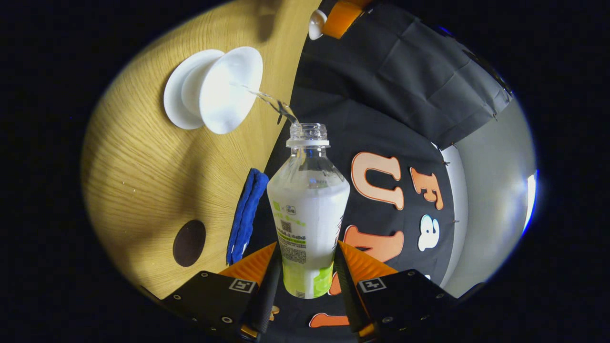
Question: Is pixel (430,157) less than 40 cm from the camera? Return a boolean.
Answer: false

Question: How far does pixel (311,109) lie from the point of view of this shot? Answer in a sentence.
Answer: Pixel (311,109) has a depth from the camera of 78.5 cm.

Question: How far does pixel (378,243) lie from the point of view of this shot? Answer in a sentence.
Answer: The camera's distance to pixel (378,243) comes out to 54.5 cm.

Question: Which of these is closer to the viewer: pixel (423,155) or pixel (311,225)? Answer in a sentence.
Answer: Of pixel (423,155) and pixel (311,225), the lower depth value goes to pixel (311,225).

Question: From the camera, how far is pixel (293,273)? Answer in a sentence.
Answer: From the viewpoint of this photo, pixel (293,273) is 11.1 cm away.

Question: What distance separates pixel (350,94) from the camera? Answer in a sentence.
Answer: Pixel (350,94) sits 76.6 cm from the camera.

